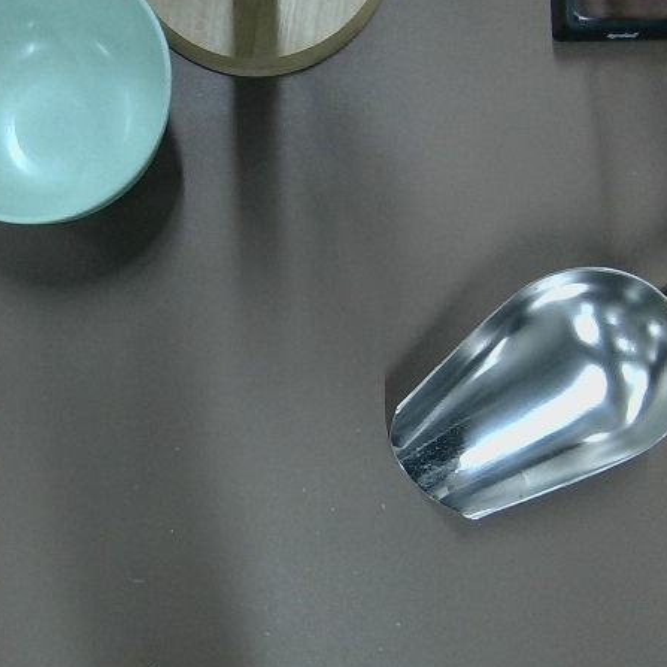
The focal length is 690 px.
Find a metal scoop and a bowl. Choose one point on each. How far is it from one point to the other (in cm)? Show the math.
Metal scoop: at (573, 379), depth: about 34.5 cm
Bowl: at (32, 96), depth: about 37.4 cm
Gap across the image: about 31.9 cm
Depth gap = 37.4 - 34.5 = 2.9 cm
Distance = sqrt(gap across the image^2 + depth gap^2) = sqrt(31.9^2 + 2.9^2) = 32.0 cm
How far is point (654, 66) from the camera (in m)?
0.372
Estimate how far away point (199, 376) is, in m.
0.375
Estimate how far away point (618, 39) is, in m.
0.373
